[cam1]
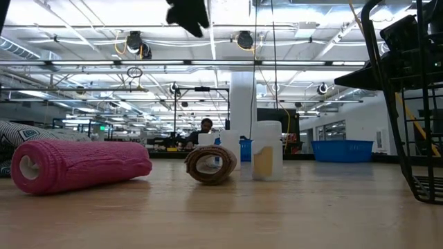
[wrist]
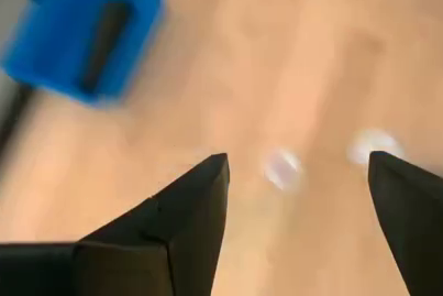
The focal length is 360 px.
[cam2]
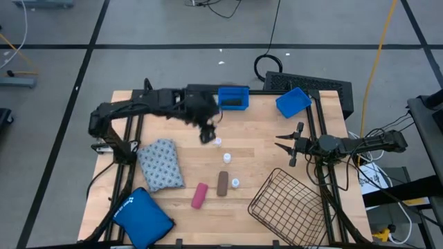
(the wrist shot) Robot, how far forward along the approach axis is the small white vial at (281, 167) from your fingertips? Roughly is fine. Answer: 22 cm ahead.
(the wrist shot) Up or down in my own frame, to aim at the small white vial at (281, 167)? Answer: Move down in the image.
